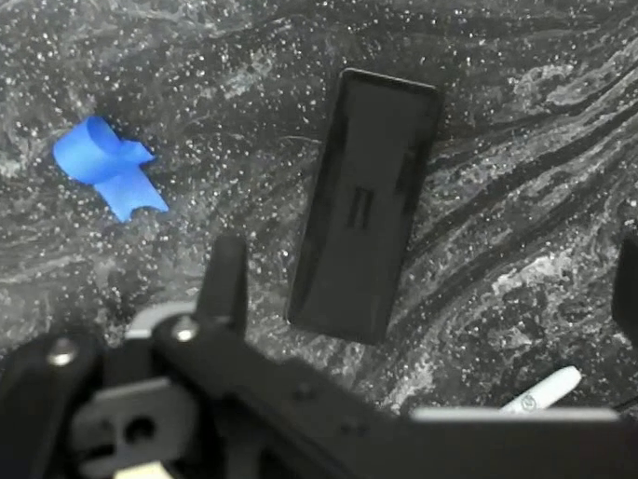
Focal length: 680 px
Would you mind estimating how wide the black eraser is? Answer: roughly 50 millimeters
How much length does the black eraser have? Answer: roughly 131 millimeters
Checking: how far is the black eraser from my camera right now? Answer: roughly 327 millimeters
